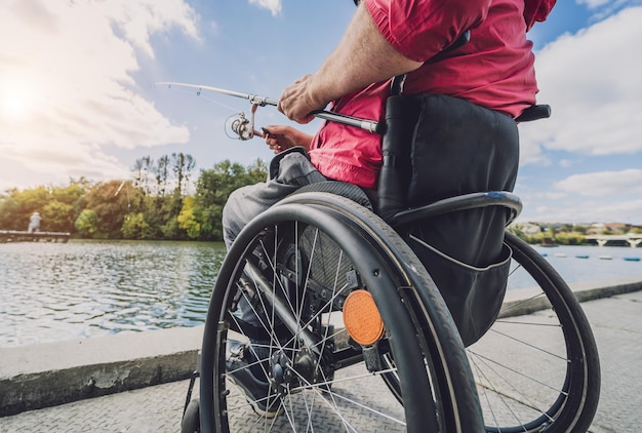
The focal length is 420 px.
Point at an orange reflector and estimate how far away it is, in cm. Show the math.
Position in the image: (362, 318)
Endpoints: (355, 290), (370, 344)
Apparent size = sqrt((370 - 355)**2 + (344 - 290)**2) = 56 px
Physical size ~ 8.7 cm
Distance from the camera = focal length * physical size / apparent size = 420 * 8.7 / 56 = 65.2 cm
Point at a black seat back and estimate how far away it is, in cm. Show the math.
Position in the image: (447, 172)
Endpoints: (429, 94), (480, 335)
Apparent size = sqrt((480 - 429)**2 + (335 - 94)**2) = 246 px
Physical size ~ 43.1 cm
Distance from the camera = focal length * physical size / apparent size = 420 * 43.1 / 246 = 73.6 cm
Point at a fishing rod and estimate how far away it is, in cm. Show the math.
Position in the image: (256, 102)
Endpoints: (156, 83), (382, 130)
Apparent size = sqrt((382 - 156)**2 + (130 - 83)**2) = 231 px
Physical size ~ 79.1 cm
Distance from the camera = focal length * physical size / apparent size = 420 * 79.1 / 231 = 143.8 cm
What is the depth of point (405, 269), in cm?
61.2
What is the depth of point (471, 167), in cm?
74.1
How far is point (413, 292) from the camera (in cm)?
60.7
